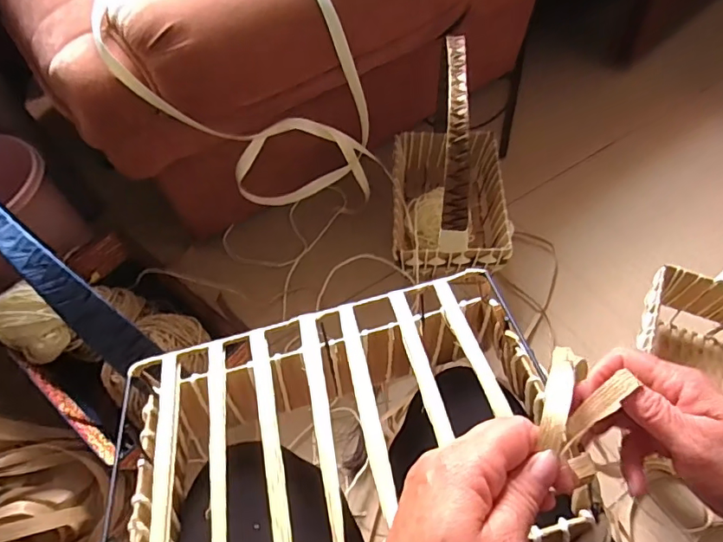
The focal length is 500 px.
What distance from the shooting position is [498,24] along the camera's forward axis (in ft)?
4.192

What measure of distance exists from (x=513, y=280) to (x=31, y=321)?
3.076 feet

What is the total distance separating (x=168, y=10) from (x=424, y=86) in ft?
2.084

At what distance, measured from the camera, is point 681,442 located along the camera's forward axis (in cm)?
26.5

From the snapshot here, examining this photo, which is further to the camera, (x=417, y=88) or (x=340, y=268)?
(x=417, y=88)

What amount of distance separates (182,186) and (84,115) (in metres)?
0.242

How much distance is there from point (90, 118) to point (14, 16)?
325mm

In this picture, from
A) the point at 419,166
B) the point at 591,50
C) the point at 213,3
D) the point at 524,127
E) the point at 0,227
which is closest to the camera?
the point at 0,227

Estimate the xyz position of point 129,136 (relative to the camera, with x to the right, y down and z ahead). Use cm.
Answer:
(-35.4, -20.7, 80.3)

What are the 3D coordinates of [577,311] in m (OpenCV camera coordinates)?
(0.461, 0.086, 1.023)

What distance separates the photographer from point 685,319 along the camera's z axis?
3.143ft

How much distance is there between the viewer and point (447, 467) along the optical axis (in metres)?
0.240

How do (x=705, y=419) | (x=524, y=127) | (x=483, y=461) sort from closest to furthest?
(x=483, y=461) < (x=705, y=419) < (x=524, y=127)

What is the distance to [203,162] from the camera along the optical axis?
0.990 metres

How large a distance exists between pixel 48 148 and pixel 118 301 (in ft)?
1.349

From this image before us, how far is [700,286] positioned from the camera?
87.1 centimetres

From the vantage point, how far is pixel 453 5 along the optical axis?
0.953 m

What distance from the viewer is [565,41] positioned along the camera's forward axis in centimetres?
153.7

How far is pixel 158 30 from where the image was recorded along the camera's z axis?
2.399 feet

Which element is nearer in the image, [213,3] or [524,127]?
[213,3]

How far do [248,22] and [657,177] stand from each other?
1099 mm

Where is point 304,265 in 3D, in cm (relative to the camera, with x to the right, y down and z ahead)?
(-12.4, -1.2, 112.0)

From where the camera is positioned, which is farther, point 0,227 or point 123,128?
point 123,128
